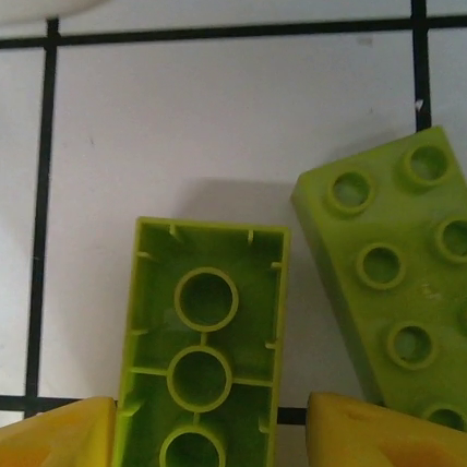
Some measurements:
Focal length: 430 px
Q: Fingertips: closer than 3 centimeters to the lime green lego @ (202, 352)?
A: yes
